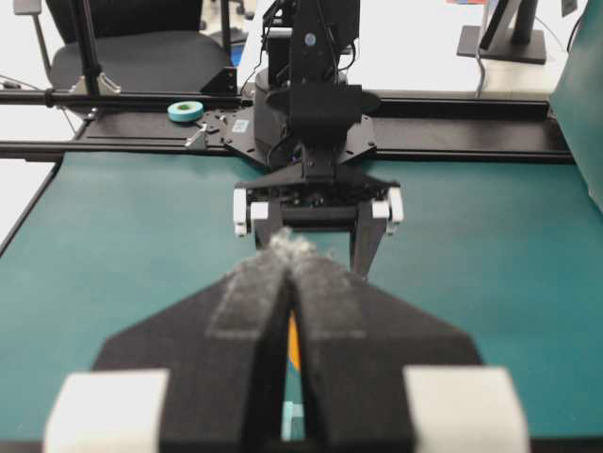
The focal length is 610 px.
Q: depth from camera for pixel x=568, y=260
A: Maybe 53.9 cm.
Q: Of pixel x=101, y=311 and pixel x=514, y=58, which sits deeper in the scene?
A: Pixel x=514, y=58 is the more distant one.
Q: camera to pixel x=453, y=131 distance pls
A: Close to 73.7 cm.
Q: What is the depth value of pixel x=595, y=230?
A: Depth: 58.1 cm.
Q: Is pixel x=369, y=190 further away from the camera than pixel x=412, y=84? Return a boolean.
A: false
